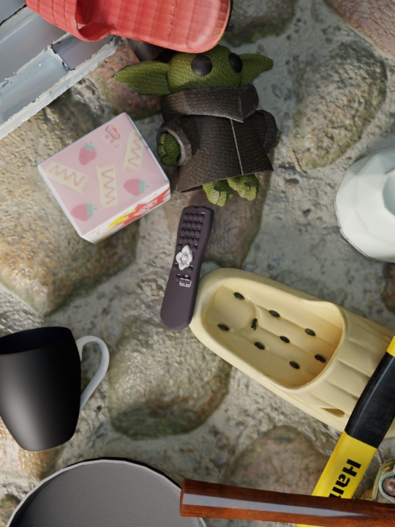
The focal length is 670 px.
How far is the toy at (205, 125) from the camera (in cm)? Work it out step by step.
Endpoints: (121, 69), (271, 69)
Actual size ≈ 14.1 cm
Size in the image = 271 − 121 = 150 px
Distance from the camera = focal length × actual size / size in the image = 670 × 14.1 / 150 = 63.0 cm
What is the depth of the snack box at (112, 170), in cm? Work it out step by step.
Endpoints: (60, 207), (151, 151)
Actual size ≈ 10.1 cm
Size in the image = √((151 − 60)² + (207 − 151)²) = 107 px
Distance from the camera = focal length × actual size / size in the image = 670 × 10.1 / 107 = 63.2 cm
